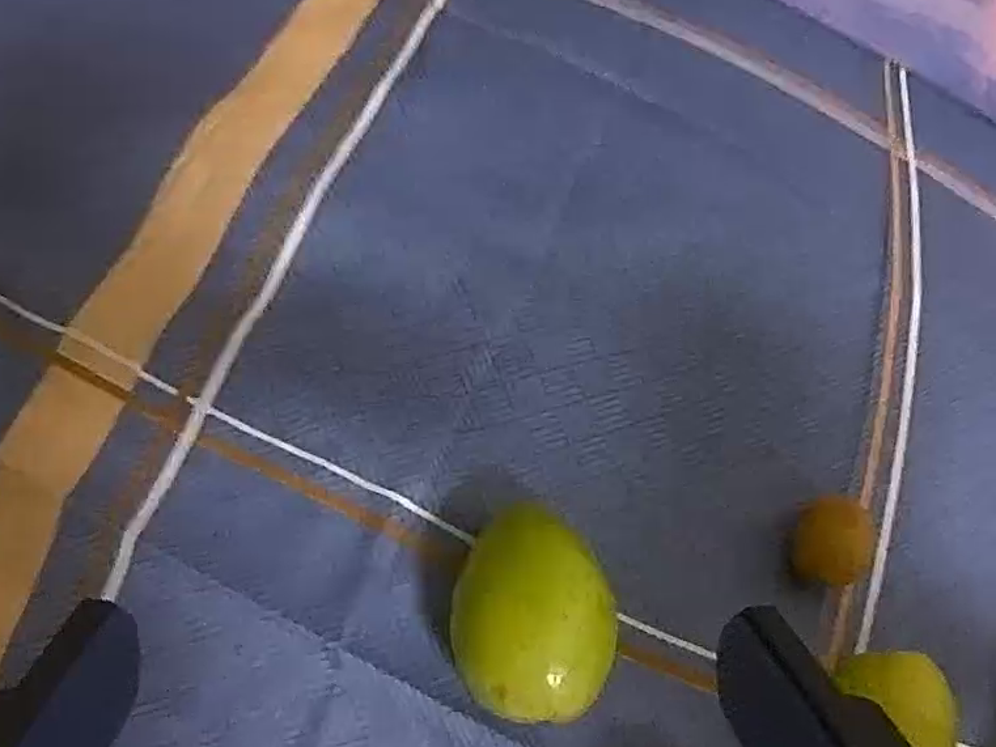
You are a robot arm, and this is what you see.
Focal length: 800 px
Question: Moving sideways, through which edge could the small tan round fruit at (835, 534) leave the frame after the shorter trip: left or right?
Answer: right

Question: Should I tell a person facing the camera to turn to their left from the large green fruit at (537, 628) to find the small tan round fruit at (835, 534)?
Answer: yes

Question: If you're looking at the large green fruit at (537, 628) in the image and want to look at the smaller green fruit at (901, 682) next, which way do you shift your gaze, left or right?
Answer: right

